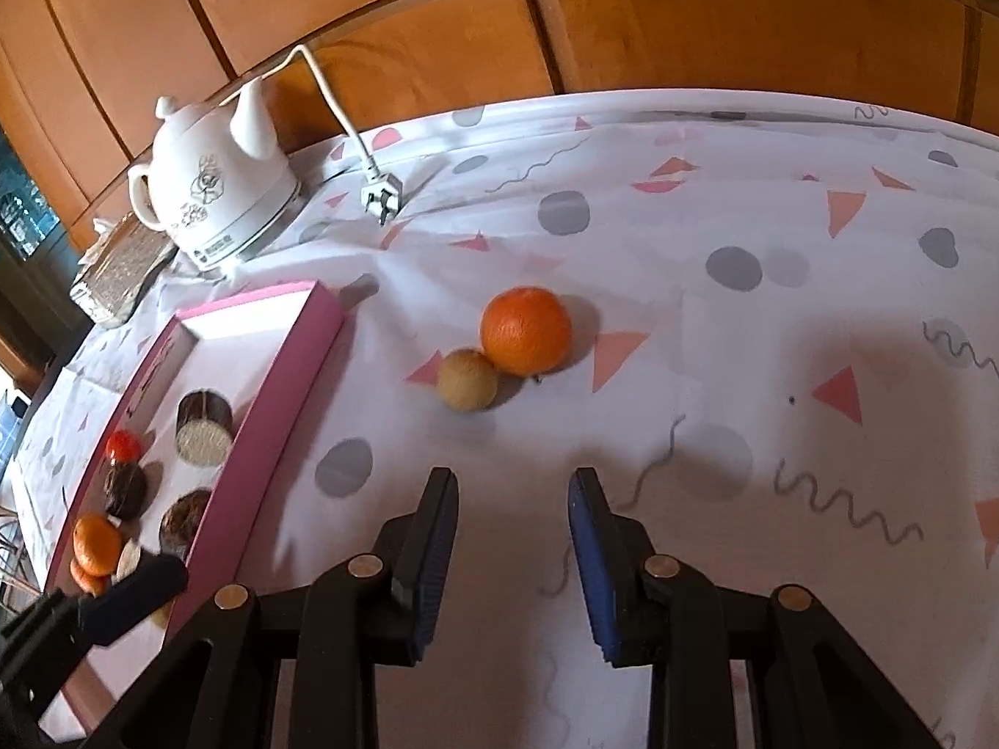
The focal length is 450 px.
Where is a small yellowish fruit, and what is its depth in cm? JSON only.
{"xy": [467, 381], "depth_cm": 18.3}
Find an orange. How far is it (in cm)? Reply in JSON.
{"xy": [523, 322], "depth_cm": 18.0}
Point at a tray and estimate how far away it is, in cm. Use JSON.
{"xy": [258, 345], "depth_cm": 26.9}
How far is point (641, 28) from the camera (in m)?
0.278
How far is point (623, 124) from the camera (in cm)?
31.7
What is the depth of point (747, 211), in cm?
21.1
